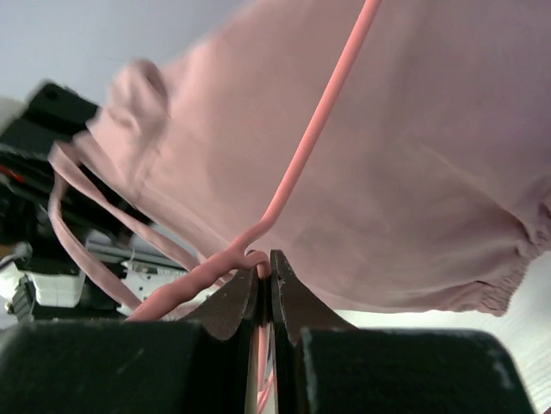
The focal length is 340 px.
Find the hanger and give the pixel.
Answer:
(314, 129)

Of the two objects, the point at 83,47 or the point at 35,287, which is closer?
the point at 35,287

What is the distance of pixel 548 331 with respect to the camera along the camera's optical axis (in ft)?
1.047

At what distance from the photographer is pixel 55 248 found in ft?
1.023

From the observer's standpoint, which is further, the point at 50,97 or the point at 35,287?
the point at 35,287

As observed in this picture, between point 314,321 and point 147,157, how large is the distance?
14.4 cm

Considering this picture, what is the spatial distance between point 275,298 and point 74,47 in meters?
0.601

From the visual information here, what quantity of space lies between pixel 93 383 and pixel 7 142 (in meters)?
0.211

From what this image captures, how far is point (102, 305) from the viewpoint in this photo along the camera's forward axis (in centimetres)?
52.5

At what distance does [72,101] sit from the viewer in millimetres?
208

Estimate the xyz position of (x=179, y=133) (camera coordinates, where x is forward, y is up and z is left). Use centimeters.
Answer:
(17.5, 4.0, 5.0)

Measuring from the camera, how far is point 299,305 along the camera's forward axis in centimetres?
8.5

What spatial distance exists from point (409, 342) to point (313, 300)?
0.059 metres

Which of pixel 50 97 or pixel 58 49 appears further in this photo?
pixel 58 49

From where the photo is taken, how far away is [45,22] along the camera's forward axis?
19.38 inches

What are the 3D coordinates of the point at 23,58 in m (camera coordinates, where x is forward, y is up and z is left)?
(0.513, 0.233, 0.387)

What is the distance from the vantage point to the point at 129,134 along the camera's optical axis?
0.180 m

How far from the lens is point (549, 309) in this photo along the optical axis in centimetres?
31.6
